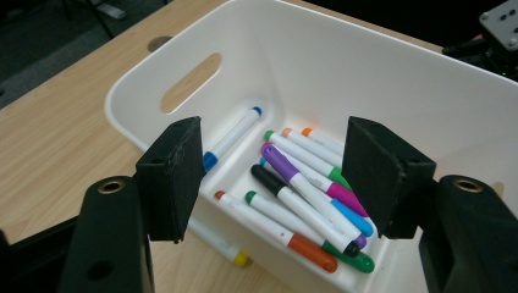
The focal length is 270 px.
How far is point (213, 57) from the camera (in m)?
0.421
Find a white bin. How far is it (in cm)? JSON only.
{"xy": [309, 67], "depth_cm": 26.7}
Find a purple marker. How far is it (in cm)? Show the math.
Location: (290, 173)
Edges: (262, 146), (364, 247)
Size in the image = √((364 - 262)² + (247 - 146)²) = 144 px
Actual size ≈ 13.8 cm
Depth = focal length × actual size / size in the image = 270 × 13.8 / 144 = 25.9 cm
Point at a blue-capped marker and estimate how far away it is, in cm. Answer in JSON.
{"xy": [216, 153], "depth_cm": 30.2}
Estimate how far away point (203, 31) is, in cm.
22.7
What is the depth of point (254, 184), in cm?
29.5
